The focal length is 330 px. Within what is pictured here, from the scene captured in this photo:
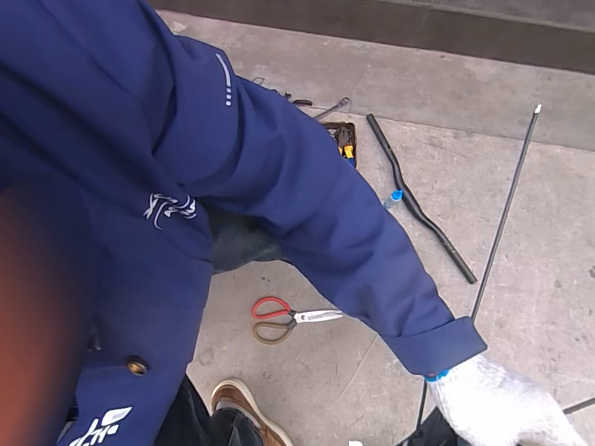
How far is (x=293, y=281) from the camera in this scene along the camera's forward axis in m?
0.906

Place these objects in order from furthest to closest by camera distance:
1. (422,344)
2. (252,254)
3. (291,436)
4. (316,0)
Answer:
(316,0) → (291,436) → (252,254) → (422,344)

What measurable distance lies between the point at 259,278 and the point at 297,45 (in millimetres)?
779

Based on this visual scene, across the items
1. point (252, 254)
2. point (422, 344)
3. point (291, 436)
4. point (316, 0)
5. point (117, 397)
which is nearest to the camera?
point (117, 397)

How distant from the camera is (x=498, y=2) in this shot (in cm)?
89.3

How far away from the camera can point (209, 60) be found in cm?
24.0

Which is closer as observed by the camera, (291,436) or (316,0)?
(291,436)

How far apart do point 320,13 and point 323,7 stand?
0.021 m

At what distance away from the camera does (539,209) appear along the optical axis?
3.038 ft

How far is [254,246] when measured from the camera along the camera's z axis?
1.457 feet

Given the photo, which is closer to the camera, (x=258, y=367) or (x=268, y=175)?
(x=268, y=175)

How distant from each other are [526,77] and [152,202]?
1.183m

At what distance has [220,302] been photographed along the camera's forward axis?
34.88 inches

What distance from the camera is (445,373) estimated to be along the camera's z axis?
0.306m

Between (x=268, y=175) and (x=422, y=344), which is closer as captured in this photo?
(x=268, y=175)

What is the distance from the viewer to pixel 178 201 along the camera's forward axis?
9.87 inches

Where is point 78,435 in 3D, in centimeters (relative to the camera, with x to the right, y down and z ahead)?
(-15.2, 14.8, 22.8)

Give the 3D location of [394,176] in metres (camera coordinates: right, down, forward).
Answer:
(0.282, -0.137, 0.958)

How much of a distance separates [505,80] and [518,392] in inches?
40.76

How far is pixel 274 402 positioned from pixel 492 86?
43.91 inches

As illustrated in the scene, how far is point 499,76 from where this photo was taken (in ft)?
3.331

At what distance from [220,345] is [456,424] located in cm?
67.8

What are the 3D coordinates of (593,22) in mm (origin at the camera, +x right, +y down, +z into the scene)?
(757, -513, 841)
